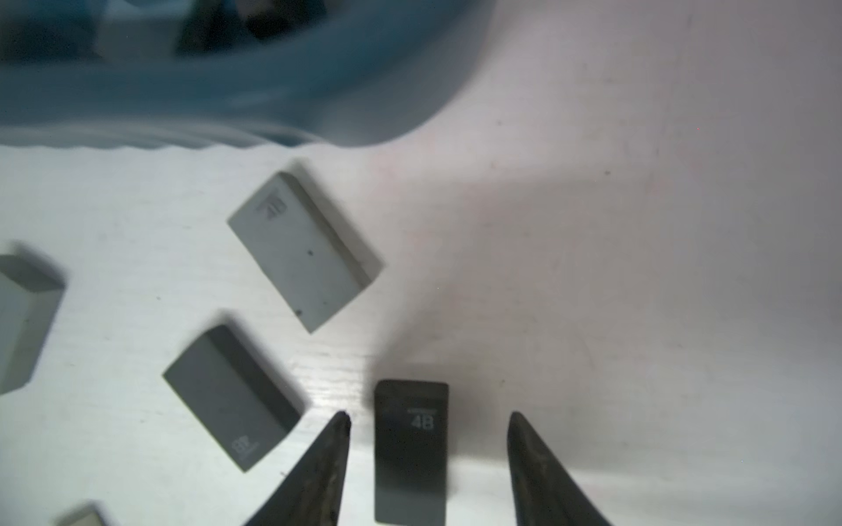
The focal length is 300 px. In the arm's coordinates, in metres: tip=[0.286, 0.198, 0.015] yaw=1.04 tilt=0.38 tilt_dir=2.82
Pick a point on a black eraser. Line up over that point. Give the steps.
Black eraser: at (410, 404)
Going straight down, the gripper lands at: (426, 426)
Error right in the image ≈ -0.006 m
Error up in the image ≈ 0.006 m
Image right, in the arm's axes = (cos(yaw), sin(yaw)) = (cos(1.04), sin(1.04)) = (0.506, 0.862)
Image up, in the arm's axes = (-sin(yaw), cos(yaw)) = (-0.862, 0.506)
Move = error right × image right + error up × image up = -0.006 × (0.506, 0.862) + 0.006 × (-0.862, 0.506) = (-0.008, -0.002) m
Target = tip + move = (0.286, 0.198) + (-0.008, -0.002) = (0.278, 0.196) m
Distance to move = √((-0.008)² + (-0.002)²) = 0.008 m
Already lined up (within 0.02 m)? 0.008 < 0.02, so yes
